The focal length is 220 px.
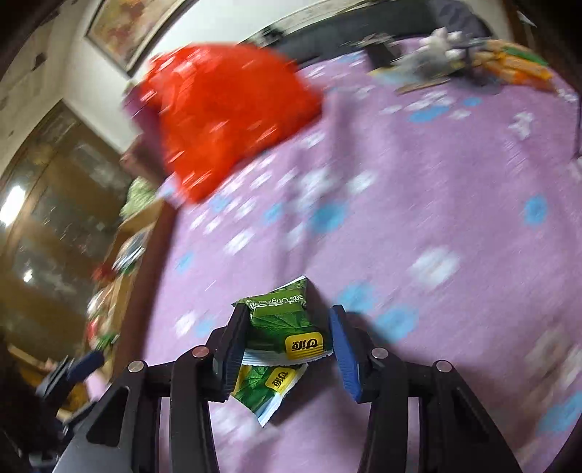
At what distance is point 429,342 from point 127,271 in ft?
1.146

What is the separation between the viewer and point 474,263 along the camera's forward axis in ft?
0.313

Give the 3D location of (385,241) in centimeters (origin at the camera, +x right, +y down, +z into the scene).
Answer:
(6.3, -0.6, 13.5)

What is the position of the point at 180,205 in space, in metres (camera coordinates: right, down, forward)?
(-0.183, -0.079, 0.348)

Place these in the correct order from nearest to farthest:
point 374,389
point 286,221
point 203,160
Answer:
1. point 374,389
2. point 286,221
3. point 203,160

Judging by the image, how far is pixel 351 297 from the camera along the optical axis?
0.130 meters

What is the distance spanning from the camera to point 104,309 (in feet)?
0.776

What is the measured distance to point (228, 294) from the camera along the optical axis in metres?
0.186

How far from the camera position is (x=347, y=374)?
0.078 meters

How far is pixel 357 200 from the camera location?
0.160 meters

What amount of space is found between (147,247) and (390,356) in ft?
1.048

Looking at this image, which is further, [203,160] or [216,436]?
[203,160]

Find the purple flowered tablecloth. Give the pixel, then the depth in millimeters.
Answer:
[418,189], 136 millimeters

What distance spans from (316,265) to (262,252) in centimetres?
5.5

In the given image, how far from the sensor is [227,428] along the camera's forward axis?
0.401ft

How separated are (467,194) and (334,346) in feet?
0.432

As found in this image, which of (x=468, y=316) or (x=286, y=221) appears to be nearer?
(x=468, y=316)

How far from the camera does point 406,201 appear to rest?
138 millimetres
